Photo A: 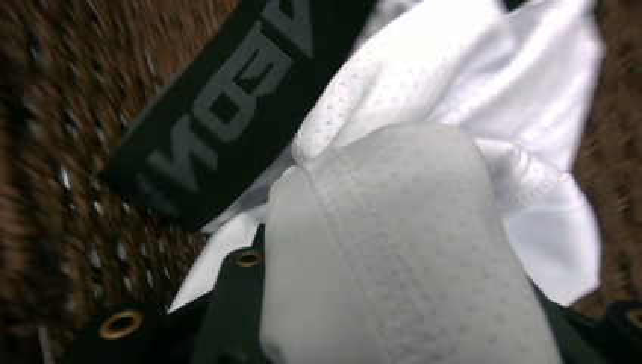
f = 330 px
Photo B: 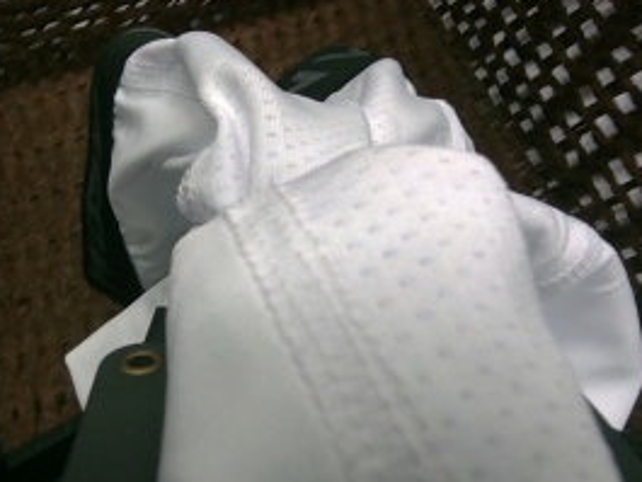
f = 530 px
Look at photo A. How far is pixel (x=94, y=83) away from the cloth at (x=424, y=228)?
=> Around 12.2 centimetres.
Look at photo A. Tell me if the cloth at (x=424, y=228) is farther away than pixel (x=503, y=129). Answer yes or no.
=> No.
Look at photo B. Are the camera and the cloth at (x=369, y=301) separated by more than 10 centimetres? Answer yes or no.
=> No.
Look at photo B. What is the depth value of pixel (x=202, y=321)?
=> Around 7.3 centimetres.
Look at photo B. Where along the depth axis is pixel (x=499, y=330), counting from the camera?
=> Around 6.8 centimetres.
